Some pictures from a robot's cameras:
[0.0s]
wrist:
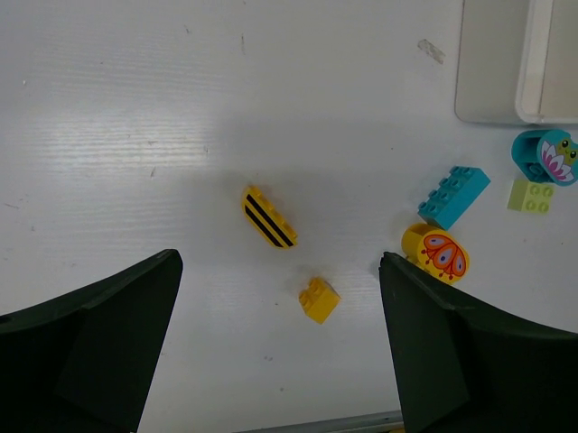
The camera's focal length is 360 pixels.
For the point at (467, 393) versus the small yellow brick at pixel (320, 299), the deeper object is the small yellow brick at pixel (320, 299).
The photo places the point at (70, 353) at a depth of 0.080 metres.
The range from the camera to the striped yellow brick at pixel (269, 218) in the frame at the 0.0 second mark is 0.298 metres.
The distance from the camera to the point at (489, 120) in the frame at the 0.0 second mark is 0.306 metres.
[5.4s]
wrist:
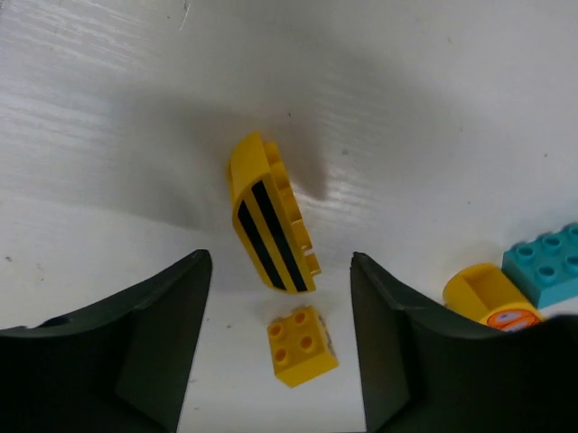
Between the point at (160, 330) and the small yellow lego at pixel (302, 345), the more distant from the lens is the small yellow lego at pixel (302, 345).
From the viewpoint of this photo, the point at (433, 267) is 0.205 metres away.
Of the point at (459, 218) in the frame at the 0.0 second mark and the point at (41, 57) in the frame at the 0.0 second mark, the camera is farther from the point at (459, 218) in the frame at the 0.0 second mark.
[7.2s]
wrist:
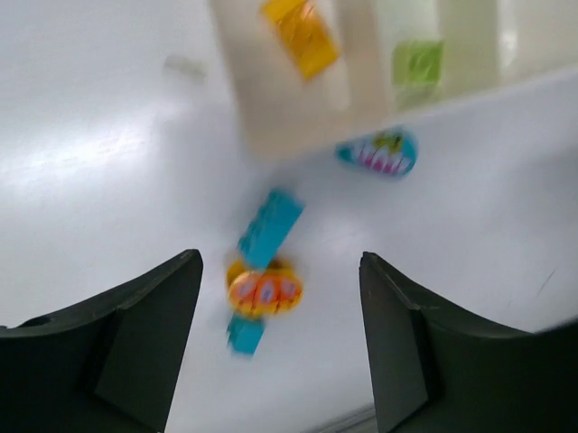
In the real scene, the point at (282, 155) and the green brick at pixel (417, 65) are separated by 0.128 metres, point to point.
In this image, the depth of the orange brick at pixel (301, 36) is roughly 0.247 metres.
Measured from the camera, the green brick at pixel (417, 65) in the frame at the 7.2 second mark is 0.276 metres away.
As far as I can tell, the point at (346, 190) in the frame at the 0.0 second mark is 0.338 metres from the camera.
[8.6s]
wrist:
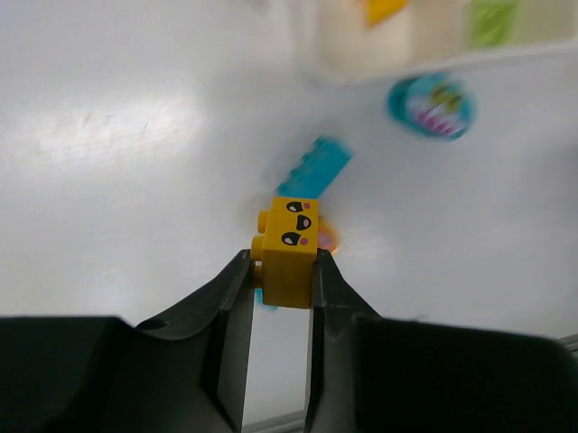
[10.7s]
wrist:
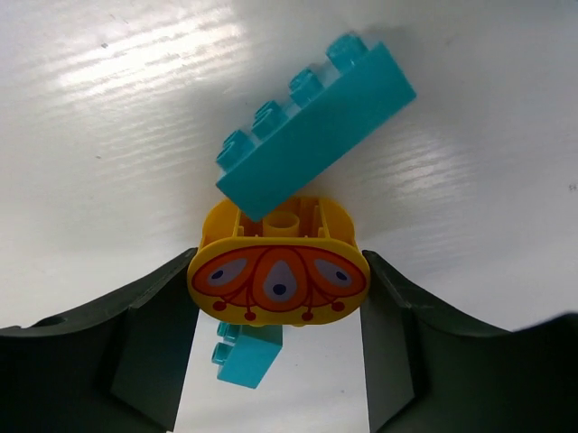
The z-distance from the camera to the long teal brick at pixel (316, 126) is 0.104 metres.
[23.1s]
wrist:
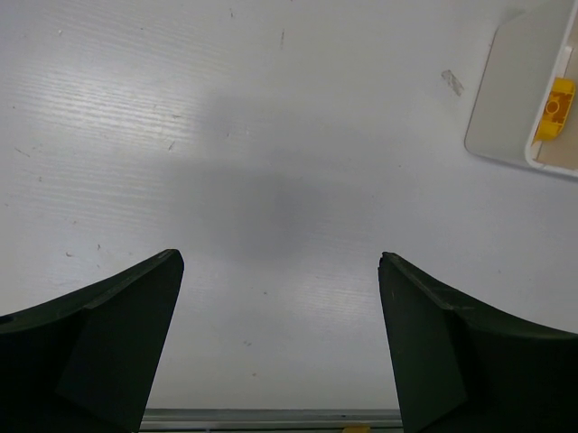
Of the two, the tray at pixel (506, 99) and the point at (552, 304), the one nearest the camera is the tray at pixel (506, 99).
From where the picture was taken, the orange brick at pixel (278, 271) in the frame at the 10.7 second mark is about 0.118 metres away.
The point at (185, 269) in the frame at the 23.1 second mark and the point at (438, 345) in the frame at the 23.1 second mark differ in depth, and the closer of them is the point at (438, 345) in the frame at the 23.1 second mark.
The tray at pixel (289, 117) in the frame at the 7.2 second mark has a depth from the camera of 0.284 metres.
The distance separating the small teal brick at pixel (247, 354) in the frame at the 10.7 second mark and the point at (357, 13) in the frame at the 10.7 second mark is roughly 0.137 metres.
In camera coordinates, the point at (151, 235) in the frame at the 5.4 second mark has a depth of 0.154 metres.
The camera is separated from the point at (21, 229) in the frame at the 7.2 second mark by 0.260 metres.
